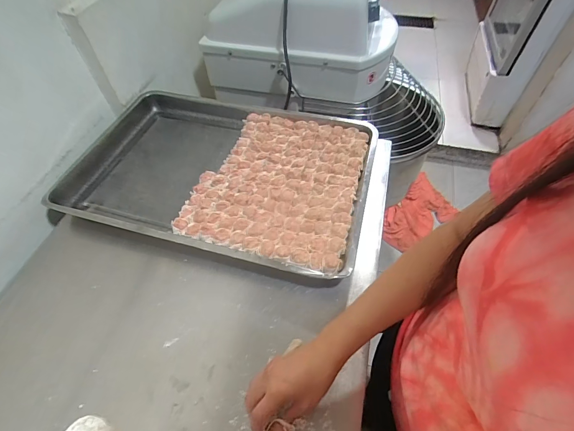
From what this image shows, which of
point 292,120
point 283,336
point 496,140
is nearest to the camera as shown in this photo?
point 283,336

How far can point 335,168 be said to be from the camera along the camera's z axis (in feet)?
2.018

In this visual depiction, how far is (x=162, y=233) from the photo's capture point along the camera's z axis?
523 millimetres

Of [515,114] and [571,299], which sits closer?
[571,299]

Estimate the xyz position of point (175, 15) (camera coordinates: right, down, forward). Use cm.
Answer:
(-31.7, -56.9, 88.1)

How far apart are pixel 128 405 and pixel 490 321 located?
1.475ft

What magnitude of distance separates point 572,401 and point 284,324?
0.368 metres

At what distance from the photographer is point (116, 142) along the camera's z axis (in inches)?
28.44

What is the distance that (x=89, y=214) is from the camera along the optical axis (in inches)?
21.69

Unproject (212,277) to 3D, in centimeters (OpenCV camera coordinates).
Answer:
(-12.7, 10.5, 52.6)

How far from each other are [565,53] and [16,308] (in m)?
1.792

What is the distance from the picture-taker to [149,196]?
63.7 centimetres

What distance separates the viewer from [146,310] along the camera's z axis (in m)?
0.492

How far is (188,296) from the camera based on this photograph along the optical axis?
1.659ft

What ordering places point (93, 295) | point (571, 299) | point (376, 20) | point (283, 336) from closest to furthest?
1. point (571, 299)
2. point (283, 336)
3. point (93, 295)
4. point (376, 20)

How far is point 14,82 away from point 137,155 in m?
0.241

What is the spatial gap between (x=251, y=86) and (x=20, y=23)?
51.6cm

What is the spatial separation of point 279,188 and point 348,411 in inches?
14.73

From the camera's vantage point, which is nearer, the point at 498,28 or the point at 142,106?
the point at 142,106

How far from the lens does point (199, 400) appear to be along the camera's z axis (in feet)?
1.375

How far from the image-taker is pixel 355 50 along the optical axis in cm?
108.8

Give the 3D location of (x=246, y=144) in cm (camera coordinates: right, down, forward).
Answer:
(-8.7, -15.2, 66.4)
